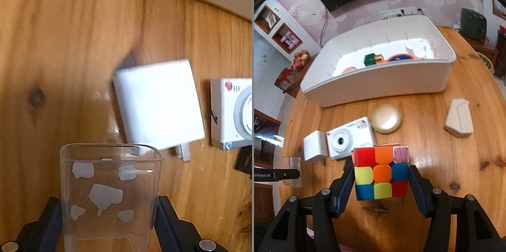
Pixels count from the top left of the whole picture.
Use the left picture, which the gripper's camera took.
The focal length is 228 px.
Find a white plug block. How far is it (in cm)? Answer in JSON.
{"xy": [158, 104], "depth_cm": 14.3}
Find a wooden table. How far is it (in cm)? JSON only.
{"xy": [17, 45], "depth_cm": 15.9}
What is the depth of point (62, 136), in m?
0.171
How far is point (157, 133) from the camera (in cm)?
14.5
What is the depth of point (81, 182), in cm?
10.3
